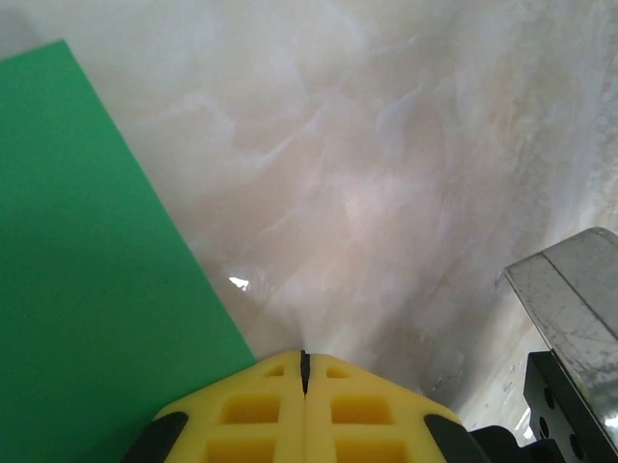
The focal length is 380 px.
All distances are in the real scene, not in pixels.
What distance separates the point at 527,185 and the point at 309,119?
128mm

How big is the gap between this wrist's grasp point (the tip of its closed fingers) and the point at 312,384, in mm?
20

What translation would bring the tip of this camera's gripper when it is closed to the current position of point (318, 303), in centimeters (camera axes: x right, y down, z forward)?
(0.3, -1.7, 0.2)

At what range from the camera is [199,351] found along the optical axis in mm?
71

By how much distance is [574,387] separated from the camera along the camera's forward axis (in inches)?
4.69

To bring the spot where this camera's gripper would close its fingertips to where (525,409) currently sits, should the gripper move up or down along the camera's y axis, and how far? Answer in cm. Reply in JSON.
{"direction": "down", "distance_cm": 7.6}

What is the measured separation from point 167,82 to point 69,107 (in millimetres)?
16

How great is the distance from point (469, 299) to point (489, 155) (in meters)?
0.057

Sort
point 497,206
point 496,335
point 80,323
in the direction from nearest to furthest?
point 80,323 < point 497,206 < point 496,335

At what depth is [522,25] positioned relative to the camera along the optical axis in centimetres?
13.3

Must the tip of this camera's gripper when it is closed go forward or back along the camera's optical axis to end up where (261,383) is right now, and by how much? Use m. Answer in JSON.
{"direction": "back", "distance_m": 0.019}

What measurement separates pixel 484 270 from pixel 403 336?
0.054 m

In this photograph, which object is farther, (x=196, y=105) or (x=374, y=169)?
(x=374, y=169)

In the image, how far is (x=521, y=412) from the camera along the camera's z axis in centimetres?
23.2

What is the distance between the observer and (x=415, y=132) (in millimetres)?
107

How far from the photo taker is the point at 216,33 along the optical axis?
6.6cm

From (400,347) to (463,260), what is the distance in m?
0.042

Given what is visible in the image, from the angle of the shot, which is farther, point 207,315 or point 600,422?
point 600,422

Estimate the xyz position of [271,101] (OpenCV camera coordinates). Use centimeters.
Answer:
(-0.6, -2.7, 7.6)

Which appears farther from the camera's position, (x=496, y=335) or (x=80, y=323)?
(x=496, y=335)

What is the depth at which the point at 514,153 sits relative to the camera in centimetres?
15.0

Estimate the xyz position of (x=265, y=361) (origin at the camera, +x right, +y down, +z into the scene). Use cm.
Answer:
(-0.8, 2.8, 8.5)

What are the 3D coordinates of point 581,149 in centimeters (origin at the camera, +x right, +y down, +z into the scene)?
(15.0, -4.6, 20.2)

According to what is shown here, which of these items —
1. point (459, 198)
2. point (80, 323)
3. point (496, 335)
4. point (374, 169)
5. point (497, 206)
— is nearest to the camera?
point (80, 323)

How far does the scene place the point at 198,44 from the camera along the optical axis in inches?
2.53

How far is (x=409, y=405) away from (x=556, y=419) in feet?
0.290

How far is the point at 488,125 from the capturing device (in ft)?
0.435
